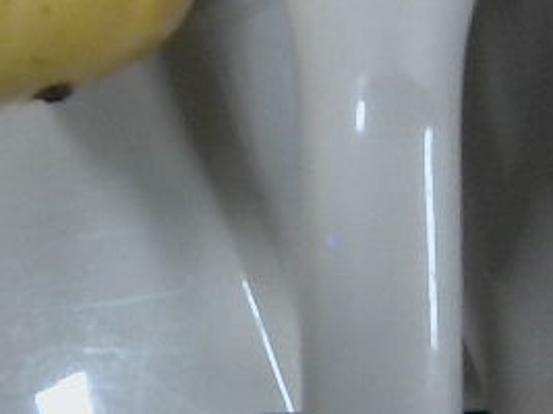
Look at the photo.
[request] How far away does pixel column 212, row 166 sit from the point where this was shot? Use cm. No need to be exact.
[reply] 19 cm.
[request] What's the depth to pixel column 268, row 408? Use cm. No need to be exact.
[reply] 21 cm.
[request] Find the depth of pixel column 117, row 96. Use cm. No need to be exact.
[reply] 19 cm.
